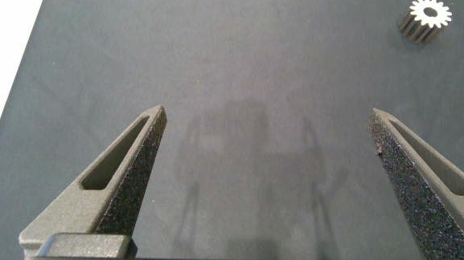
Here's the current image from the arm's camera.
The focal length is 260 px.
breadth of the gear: 4.0 cm
